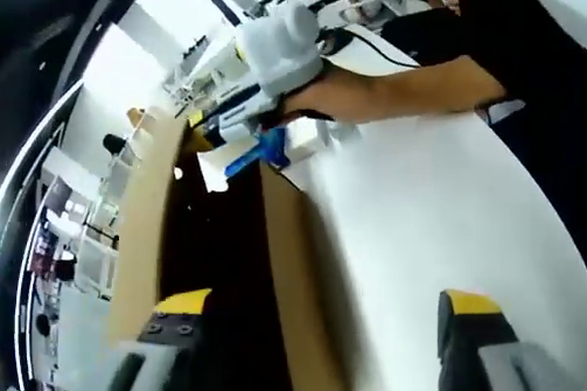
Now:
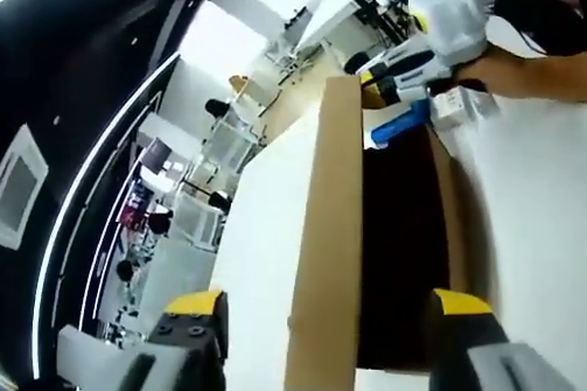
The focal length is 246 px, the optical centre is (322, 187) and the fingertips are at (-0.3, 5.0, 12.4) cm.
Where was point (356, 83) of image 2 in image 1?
[181, 125]
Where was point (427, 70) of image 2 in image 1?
[249, 105]
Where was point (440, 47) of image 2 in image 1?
[258, 77]
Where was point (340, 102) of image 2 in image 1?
[160, 146]
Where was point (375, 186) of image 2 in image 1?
[205, 228]
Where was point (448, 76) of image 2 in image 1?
[272, 108]
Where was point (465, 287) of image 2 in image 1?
[319, 325]
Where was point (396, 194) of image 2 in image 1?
[230, 237]
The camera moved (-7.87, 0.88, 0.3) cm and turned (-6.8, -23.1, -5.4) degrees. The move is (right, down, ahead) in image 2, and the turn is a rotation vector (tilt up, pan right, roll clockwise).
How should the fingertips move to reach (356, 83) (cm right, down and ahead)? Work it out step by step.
Same point in image 1: (181, 125)
Lens distortion: too large to triangulate
Depth ≈ 26.1 cm
Right of the camera ≈ 3.8 cm
Down from the camera ≈ -11.9 cm
Offset = (right, down, depth) - fingertips = (3.8, -11.9, 26.1) - (-0.3, 5.0, 12.4) = (4.1, -16.9, 13.7) cm
Is that point where the fingertips would close? no
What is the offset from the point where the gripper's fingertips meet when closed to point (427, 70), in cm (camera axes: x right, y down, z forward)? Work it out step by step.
Same point in image 1: (249, 105)
Lens distortion: too large to triangulate
Depth ≈ 22.9 cm
Right of the camera ≈ 11.4 cm
Down from the camera ≈ -12.8 cm
Offset = (right, down, depth) - fingertips = (11.4, -12.8, 22.9) - (-0.3, 5.0, 12.4) = (11.7, -17.8, 10.5) cm
Is that point where the fingertips would close? no
